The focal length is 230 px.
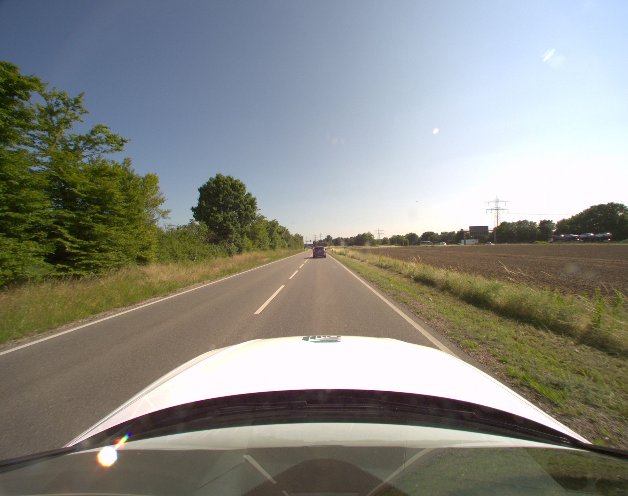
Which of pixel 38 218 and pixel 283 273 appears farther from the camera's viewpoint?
pixel 283 273

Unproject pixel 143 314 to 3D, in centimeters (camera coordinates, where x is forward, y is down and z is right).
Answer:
(548, 157, -407)

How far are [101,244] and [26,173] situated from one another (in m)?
3.47

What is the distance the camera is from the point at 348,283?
30.9 ft

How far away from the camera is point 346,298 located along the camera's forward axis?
22.4 feet

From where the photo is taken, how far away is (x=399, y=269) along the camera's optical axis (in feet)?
45.5

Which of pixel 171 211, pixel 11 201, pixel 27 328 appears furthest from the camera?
pixel 171 211

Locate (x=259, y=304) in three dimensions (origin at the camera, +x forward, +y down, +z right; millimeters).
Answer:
(6254, 1518, -1567)

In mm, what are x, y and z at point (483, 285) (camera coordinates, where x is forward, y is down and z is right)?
(6906, 1131, 4843)

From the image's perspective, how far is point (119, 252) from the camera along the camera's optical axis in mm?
9886

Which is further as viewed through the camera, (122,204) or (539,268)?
(539,268)

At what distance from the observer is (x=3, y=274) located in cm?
613

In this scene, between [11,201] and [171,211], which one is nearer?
[11,201]

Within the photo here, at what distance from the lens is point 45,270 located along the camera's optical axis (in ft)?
23.3

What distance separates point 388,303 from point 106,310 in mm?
7604

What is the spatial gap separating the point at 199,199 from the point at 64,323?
20.2m

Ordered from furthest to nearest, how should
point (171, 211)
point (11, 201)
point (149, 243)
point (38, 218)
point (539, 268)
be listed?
point (539, 268) → point (171, 211) → point (149, 243) → point (38, 218) → point (11, 201)

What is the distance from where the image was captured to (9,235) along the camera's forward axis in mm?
6365

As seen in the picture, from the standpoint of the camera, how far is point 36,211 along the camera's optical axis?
22.6 ft

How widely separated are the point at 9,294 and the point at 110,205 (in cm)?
398

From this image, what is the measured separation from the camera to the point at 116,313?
5.56m

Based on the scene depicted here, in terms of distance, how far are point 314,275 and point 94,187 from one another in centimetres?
965

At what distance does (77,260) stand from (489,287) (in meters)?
13.8
